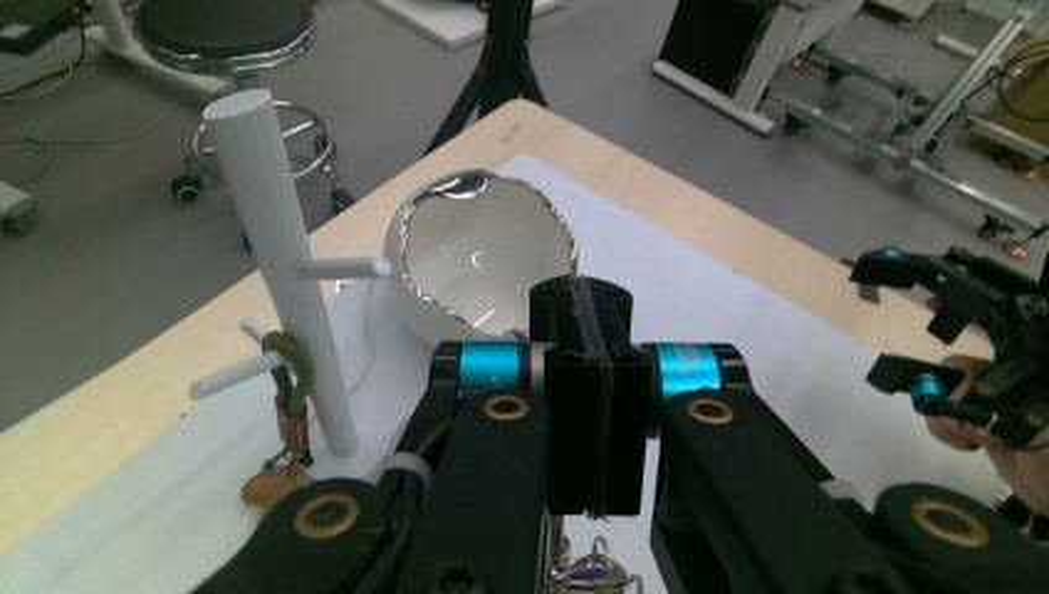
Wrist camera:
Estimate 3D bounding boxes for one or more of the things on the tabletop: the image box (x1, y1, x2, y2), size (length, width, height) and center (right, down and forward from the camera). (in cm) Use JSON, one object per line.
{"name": "white peg stand", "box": [203, 89, 359, 455], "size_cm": [2.2, 1.4, 25.9], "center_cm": [-9.9, 2.8, 25.2]}

